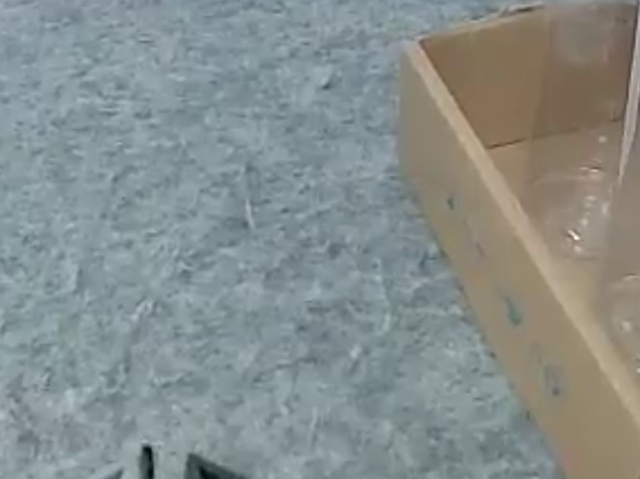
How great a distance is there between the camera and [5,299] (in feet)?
1.132

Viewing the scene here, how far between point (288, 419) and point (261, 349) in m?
0.029

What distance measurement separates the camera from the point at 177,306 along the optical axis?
1.109 feet

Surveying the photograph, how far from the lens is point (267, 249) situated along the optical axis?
355 millimetres

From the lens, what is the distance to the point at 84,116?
0.415 meters

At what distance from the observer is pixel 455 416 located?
0.987 ft

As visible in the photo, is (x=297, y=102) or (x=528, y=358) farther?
(x=297, y=102)

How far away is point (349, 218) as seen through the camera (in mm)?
365

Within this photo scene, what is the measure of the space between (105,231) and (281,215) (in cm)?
6.4

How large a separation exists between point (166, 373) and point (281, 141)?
11.9cm

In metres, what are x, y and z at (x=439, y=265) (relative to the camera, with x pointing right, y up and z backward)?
(0.040, -0.009, -0.346)

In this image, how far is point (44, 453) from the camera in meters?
0.296

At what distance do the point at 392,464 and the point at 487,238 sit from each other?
2.85 inches

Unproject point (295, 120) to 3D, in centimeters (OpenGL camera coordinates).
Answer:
(-1.0, 4.7, -40.7)

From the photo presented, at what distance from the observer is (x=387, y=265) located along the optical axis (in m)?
0.347

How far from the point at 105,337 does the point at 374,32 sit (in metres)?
0.192

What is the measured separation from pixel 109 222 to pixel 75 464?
102 millimetres

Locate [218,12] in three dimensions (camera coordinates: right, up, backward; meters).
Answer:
(-0.046, 0.102, -0.465)

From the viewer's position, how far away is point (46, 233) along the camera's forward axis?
0.367m

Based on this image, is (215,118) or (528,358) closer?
(528,358)
